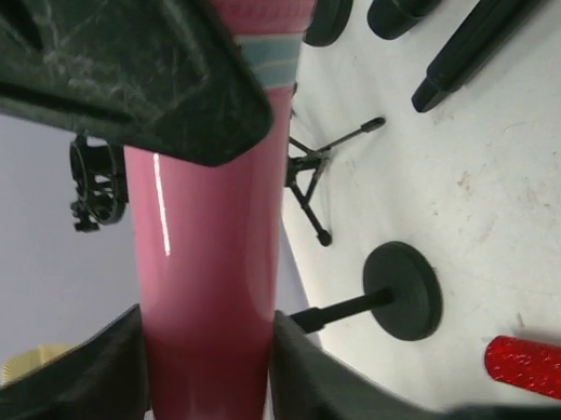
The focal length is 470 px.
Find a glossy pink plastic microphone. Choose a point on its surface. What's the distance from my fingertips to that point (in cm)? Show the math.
Where the fingertips would meet: at (209, 318), depth ≈ 14.9 cm
Glossy pink plastic microphone: at (203, 207), depth ≈ 9.1 cm
Ahead = object depth - fingertip depth = 9.1 - 14.9 = -5.8 cm
Right of the fingertips ≈ 0.1 cm
Down from the fingertips ≈ -2.8 cm
Total distance = √(ahead² + right² + down²) = √((-5.8)² + 0.1² + (-2.8)²) = 6.4 cm
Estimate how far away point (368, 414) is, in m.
0.068
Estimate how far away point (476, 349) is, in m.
0.438
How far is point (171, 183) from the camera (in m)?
0.090
